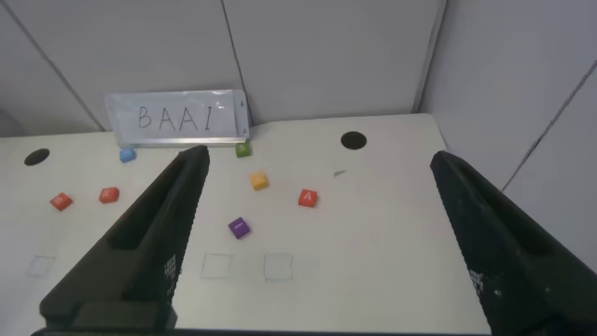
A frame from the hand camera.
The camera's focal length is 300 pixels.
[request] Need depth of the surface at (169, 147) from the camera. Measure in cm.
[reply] 74.0
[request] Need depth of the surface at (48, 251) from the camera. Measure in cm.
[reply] 58.9
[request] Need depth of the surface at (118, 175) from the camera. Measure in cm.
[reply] 69.8
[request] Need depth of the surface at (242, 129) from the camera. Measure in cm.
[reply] 70.9
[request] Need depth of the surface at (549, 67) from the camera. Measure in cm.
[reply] 37.5
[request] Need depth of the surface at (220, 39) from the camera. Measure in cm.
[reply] 61.1
